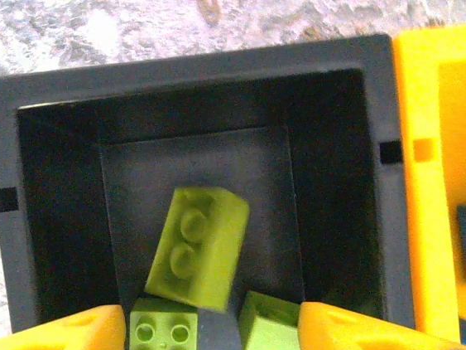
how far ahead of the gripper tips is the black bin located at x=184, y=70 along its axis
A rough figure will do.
0.03m along the approach axis.
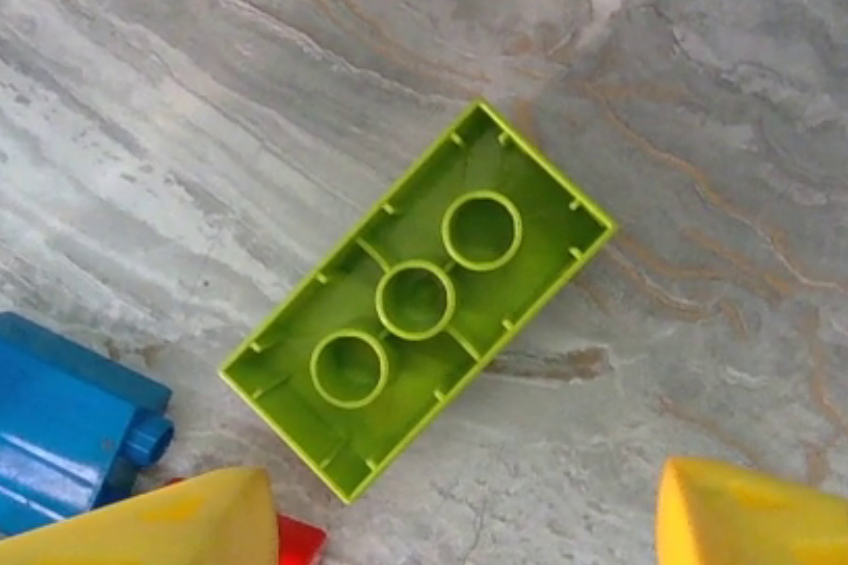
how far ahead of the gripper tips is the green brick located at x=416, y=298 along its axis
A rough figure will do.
0.05m along the approach axis.
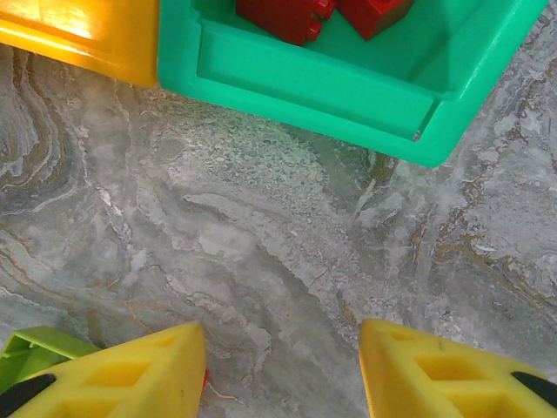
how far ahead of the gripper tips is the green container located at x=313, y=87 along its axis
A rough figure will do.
0.07m along the approach axis.
